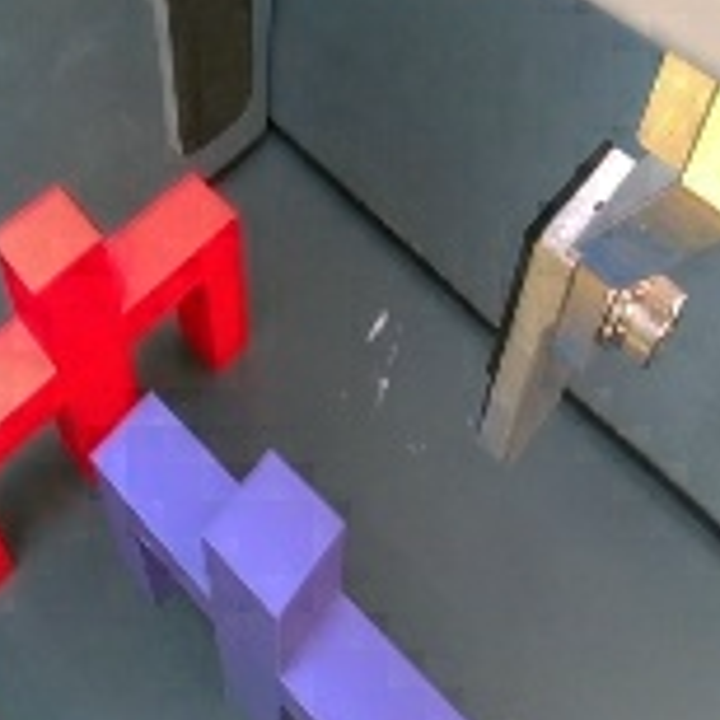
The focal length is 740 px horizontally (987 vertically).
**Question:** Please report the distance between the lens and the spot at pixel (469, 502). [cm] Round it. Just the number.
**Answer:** 33

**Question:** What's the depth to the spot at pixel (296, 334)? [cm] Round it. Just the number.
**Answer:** 37

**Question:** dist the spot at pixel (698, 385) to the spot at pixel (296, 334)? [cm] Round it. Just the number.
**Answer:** 19

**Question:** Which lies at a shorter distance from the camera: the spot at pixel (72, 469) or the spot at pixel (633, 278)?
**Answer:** spot at pixel (633, 278)

